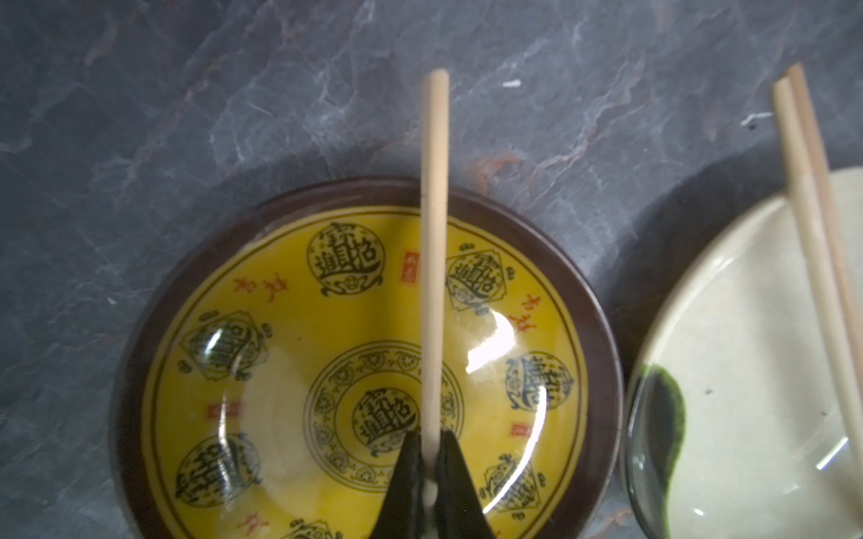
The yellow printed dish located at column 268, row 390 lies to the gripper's left.
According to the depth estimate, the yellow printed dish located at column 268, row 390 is 10 centimeters from the camera.
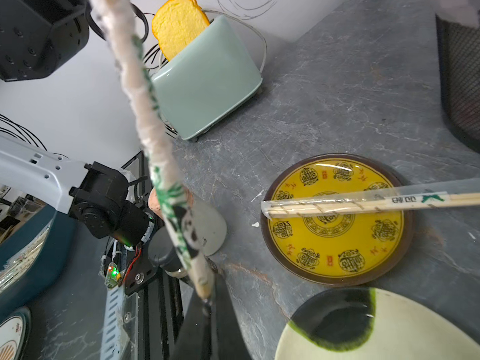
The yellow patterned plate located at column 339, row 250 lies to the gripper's right.
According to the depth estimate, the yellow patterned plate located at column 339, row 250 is 23 centimeters from the camera.
